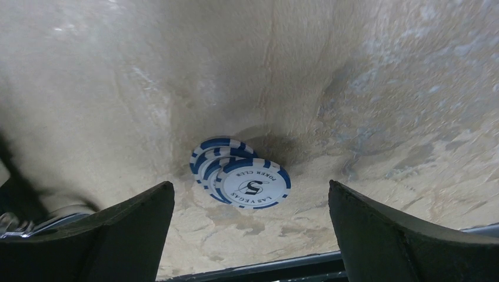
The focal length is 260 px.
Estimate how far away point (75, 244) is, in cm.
6.4
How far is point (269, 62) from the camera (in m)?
0.106
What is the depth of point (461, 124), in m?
0.125
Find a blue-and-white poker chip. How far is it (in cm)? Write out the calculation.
Pixel: (253, 180)
Edge pixels: (215, 183), (290, 183)
Apparent size = 290 - 215 = 75 px
Physical size: about 4.0 cm
Depth = focal length * physical size / apparent size = 260 * 4.0 / 75 = 13.9 cm
